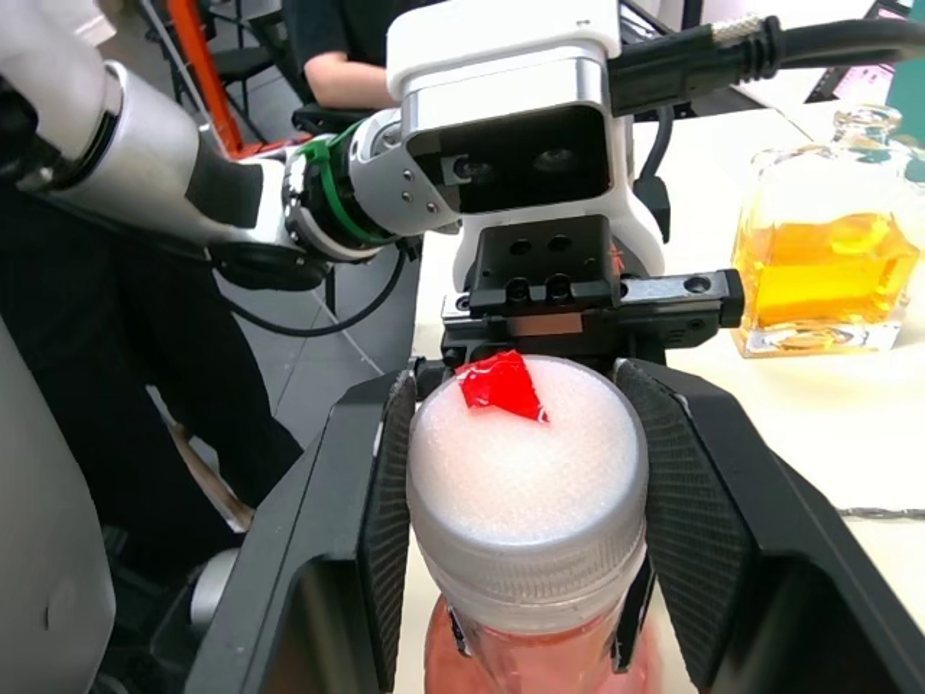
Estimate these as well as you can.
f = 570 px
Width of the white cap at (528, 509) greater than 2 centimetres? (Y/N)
Y
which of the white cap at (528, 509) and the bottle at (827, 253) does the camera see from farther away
The bottle
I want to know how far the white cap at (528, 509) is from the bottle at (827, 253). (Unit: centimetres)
29.7 centimetres
